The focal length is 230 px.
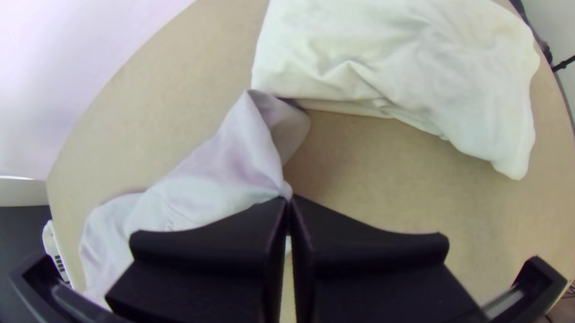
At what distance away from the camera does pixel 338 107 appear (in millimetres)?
201

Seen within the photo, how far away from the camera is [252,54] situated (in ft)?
0.760

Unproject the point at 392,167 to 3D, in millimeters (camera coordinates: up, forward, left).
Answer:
(-7, 197, -98)

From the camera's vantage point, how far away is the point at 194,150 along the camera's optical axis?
9.12 inches

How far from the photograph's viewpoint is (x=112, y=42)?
32.8cm

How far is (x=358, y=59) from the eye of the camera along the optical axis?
16.5 centimetres

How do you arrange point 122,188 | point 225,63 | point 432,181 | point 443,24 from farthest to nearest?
point 122,188 → point 225,63 → point 432,181 → point 443,24

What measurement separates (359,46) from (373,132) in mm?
80

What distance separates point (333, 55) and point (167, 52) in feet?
0.795

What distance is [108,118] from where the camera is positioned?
0.987ft

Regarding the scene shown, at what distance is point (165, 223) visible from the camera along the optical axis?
249 mm

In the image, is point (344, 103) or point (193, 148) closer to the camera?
point (344, 103)

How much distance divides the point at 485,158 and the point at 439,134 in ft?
0.173

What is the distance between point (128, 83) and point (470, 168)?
0.475 metres

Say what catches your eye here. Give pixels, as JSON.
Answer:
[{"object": "shirt", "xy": [204, 181]}]

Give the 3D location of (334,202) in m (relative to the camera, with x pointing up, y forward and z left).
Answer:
(-0.039, 0.211, -0.044)

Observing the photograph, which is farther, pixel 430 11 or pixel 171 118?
pixel 171 118

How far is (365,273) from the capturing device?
0.132 feet
